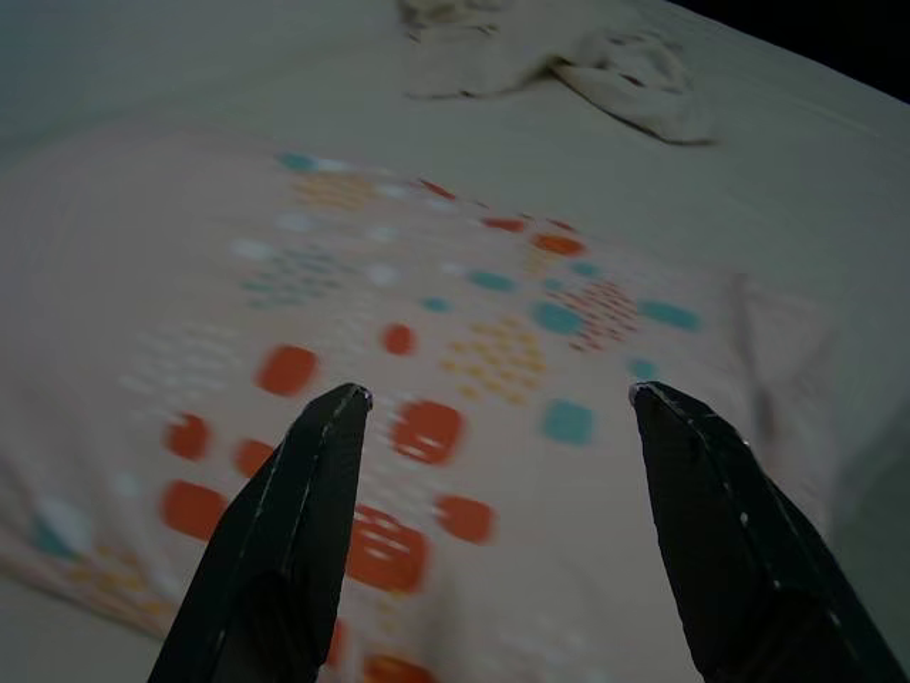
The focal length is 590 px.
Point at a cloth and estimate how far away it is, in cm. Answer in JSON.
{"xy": [475, 49], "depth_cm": 89.8}
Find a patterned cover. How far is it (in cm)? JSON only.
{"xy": [201, 281], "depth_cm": 35.4}
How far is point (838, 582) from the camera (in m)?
0.066
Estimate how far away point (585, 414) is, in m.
0.311
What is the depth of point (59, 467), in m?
0.303
